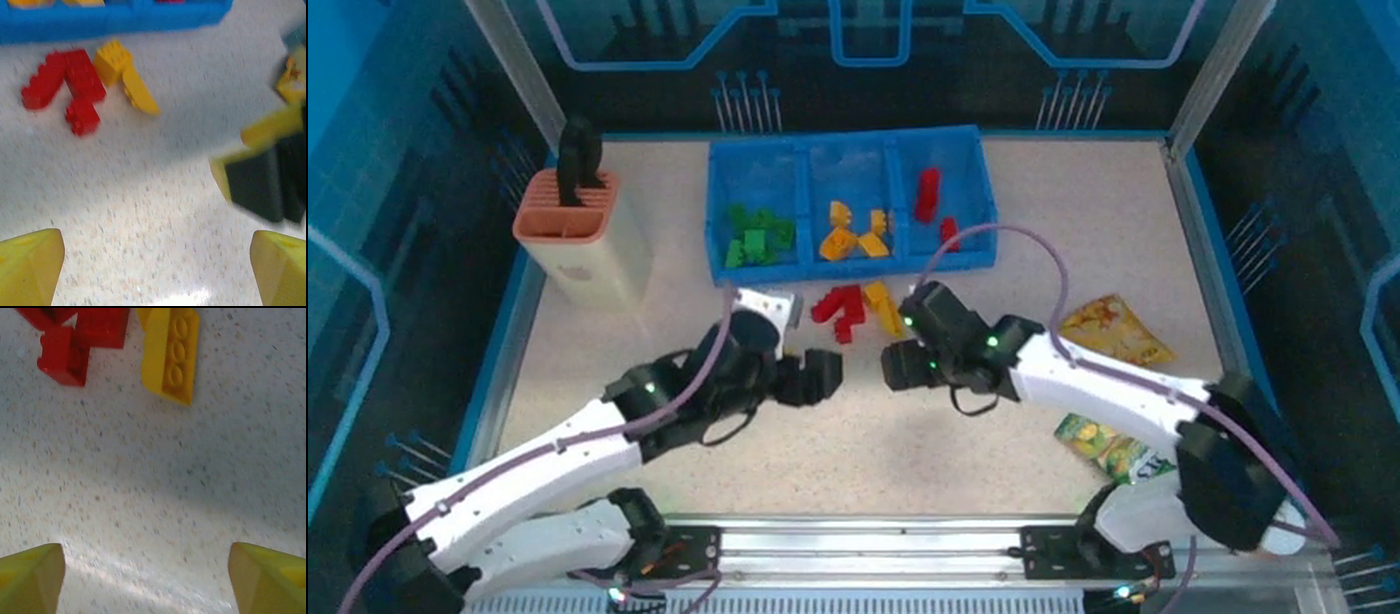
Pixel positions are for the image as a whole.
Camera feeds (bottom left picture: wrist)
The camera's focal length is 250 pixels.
Give me the fingertip distance to the flat yellow plate near [170, 353].
A) 12.0 centimeters B) 33.2 centimeters C) 19.9 centimeters D) 55.3 centimeters
A
